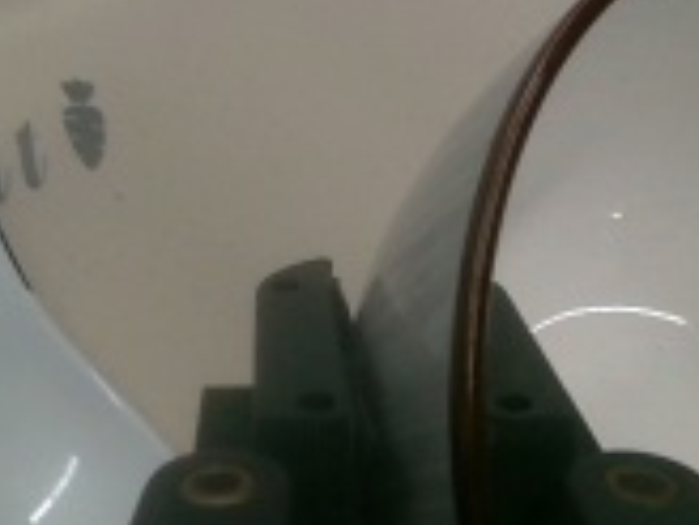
How far does the camera sit from point (313,181)? Give it in mm.
Answer: 203
how much farther is point (193,189) compared to point (253,501)
Give it in mm.
Answer: 119
Tell me if point (569,147) is nearer to the camera than 300 mm.
Answer: Yes.
From where this photo was taken, how far away is point (87,463)? Give it in mm.
Answer: 150
Using depth, how far is point (87,463) from point (193,189)? Give it in mm.
Answer: 62
camera to point (125,53) distance pls
Give it in mm.
Answer: 193
How far back from the lens is point (385,185)? Give it in mm.
Answer: 213
Taking depth into account, what's the distance between point (385,185) and point (313,181)? Give it in mm.
Answer: 19
